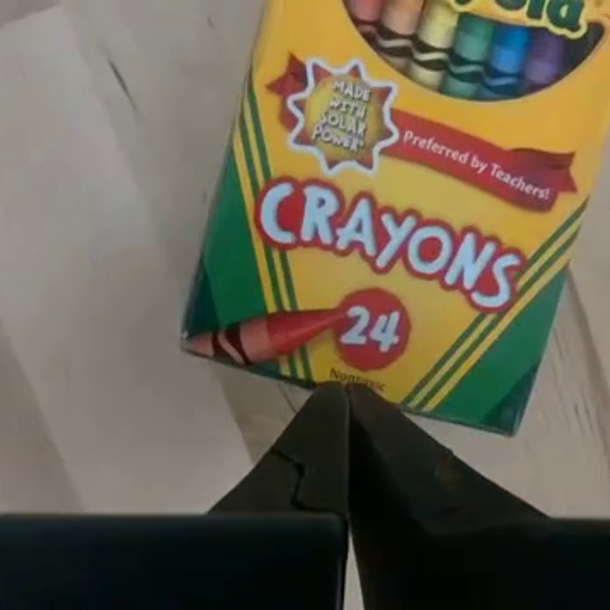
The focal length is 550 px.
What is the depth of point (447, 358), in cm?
11.0
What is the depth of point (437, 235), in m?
0.107
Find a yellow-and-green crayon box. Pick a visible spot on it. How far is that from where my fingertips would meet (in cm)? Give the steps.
Where the fingertips would meet: at (354, 403), depth ≈ 10.9 cm
Yellow-and-green crayon box: at (421, 203), depth ≈ 10.6 cm
Ahead = object depth - fingertip depth = 10.6 - 10.9 = -0.3 cm
Right of the fingertips ≈ 1.3 cm
Down from the fingertips ≈ -3.9 cm
Total distance = √(ahead² + right² + down²) = √((-0.3)² + 1.3² + (-3.9)²) = 4.1 cm
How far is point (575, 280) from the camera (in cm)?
13.8
